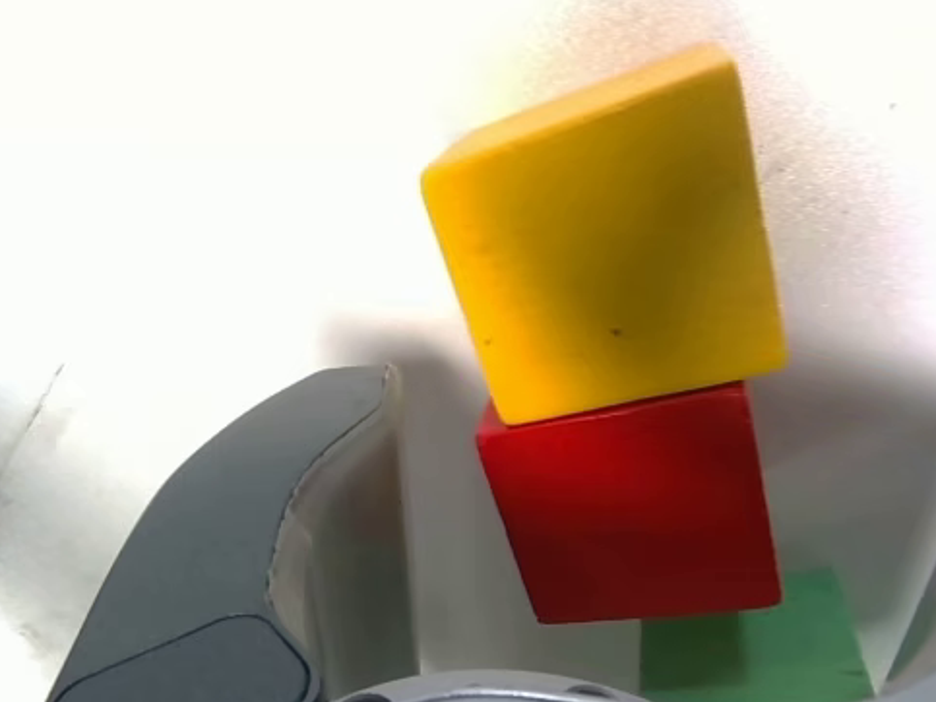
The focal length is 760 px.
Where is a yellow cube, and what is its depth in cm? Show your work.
Pixel: (597, 218)
Edge pixels: (456, 288), (758, 201)
Apparent size = sqrt((758 - 456)^2 + (288 - 201)^2) = 314 px
Physical size: about 4.0 cm
Distance = focal length * physical size / apparent size = 760 * 4.0 / 314 = 9.7 cm
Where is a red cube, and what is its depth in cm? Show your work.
Pixel: (632, 505)
Edge pixels: (501, 518), (762, 494)
Apparent size = sqrt((762 - 501)^2 + (518 - 494)^2) = 262 px
Physical size: about 4.0 cm
Distance = focal length * physical size / apparent size = 760 * 4.0 / 262 = 11.6 cm
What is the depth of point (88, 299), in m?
0.176
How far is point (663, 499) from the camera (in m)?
0.115
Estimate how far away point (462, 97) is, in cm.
13.1
